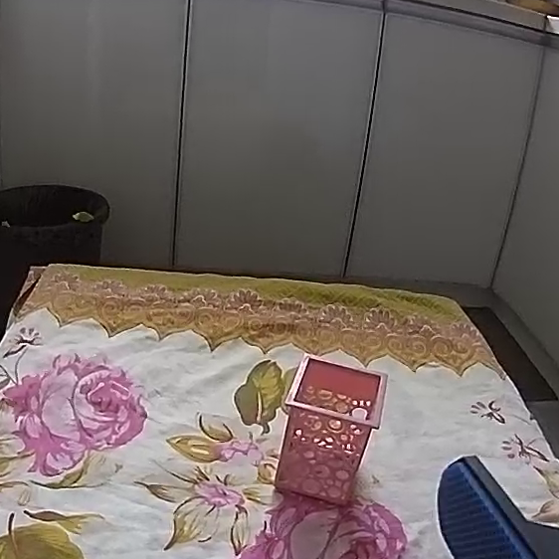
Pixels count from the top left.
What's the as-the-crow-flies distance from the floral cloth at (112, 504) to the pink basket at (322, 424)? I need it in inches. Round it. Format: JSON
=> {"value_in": 7}
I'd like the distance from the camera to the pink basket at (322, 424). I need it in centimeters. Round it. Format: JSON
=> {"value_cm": 47}
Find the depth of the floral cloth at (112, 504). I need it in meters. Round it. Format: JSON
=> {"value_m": 0.49}
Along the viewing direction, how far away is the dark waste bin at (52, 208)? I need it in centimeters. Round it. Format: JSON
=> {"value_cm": 123}
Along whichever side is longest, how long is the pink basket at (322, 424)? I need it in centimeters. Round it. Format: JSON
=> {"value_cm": 12}
